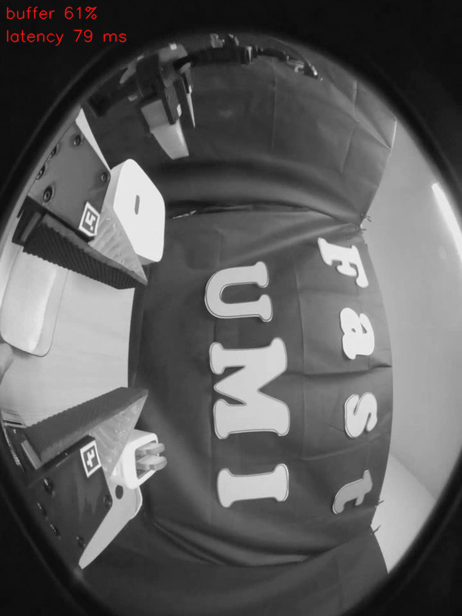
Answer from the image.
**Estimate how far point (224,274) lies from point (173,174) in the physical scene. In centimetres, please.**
~56.4 cm.

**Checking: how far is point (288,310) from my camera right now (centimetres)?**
~83.4 cm.

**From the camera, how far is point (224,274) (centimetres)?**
~91.5 cm.

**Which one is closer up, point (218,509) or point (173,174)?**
Point (218,509).

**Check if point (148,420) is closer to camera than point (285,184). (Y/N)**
Y.

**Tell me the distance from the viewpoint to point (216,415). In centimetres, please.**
~68.2 cm.

